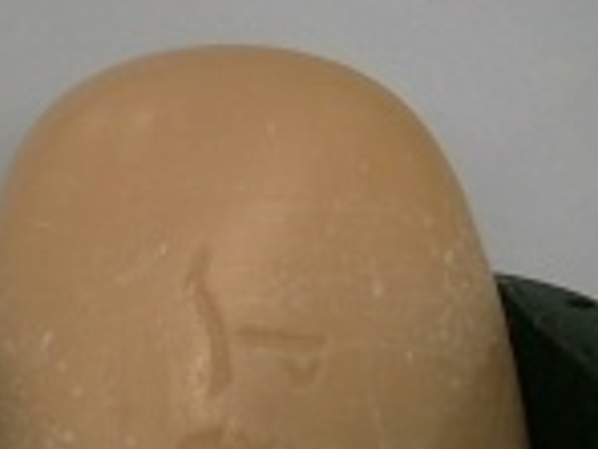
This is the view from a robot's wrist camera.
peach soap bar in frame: yes
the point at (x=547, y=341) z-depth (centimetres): 9
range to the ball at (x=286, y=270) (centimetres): not found
